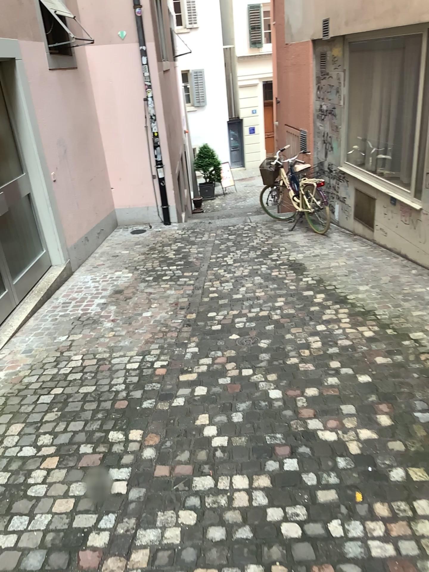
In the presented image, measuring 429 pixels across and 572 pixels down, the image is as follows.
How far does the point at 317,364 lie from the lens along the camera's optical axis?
3.21 m

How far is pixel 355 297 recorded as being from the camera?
4.25 metres

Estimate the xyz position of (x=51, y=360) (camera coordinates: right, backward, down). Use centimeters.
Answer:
(-125, -367, 62)

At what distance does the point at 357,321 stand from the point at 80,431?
7.31ft

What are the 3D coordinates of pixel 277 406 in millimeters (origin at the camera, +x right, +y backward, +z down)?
(371, -2787, 741)

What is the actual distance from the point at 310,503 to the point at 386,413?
793 mm

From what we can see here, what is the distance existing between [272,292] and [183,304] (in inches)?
34.2

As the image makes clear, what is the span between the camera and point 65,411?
9.59 ft

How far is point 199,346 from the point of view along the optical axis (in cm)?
369

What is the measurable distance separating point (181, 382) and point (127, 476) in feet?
3.03

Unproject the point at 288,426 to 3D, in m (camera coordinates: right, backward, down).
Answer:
(0.41, -2.60, 0.80)

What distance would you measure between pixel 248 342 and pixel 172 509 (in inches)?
67.3

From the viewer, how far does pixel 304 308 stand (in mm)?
4156

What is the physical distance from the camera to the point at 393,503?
206 cm

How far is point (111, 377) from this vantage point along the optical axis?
333 centimetres

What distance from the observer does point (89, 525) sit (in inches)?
80.3

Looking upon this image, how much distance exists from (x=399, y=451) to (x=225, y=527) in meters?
0.96

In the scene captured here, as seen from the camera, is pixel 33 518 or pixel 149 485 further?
pixel 149 485

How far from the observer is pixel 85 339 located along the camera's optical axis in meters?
4.01
